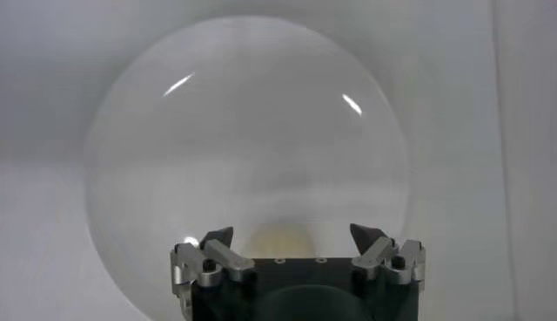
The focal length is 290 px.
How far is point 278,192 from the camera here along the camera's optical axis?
0.990ft

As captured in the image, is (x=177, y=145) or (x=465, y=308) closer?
(x=177, y=145)

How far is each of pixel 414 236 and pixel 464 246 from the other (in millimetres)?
73

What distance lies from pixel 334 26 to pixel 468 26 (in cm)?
16.7

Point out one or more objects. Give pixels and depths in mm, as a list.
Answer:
- baozi (280, 236): 304 mm

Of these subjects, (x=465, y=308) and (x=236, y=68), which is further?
(x=465, y=308)

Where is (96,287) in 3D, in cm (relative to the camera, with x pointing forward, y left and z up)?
(27.6, 18.0, -11.8)

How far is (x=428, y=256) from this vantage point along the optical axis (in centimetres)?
34.4

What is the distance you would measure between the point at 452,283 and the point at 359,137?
0.732ft

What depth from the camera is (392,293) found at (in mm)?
139

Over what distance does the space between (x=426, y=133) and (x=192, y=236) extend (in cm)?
28.3

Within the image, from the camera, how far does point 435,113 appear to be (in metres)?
0.334

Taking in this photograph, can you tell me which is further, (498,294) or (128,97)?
(498,294)

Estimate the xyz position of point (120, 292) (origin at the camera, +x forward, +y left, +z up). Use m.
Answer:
(0.275, 0.155, -0.122)

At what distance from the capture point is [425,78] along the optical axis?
33.0 centimetres

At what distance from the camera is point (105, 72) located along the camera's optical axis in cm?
27.3

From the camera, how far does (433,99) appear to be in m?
0.333

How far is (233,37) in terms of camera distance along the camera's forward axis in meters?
0.273
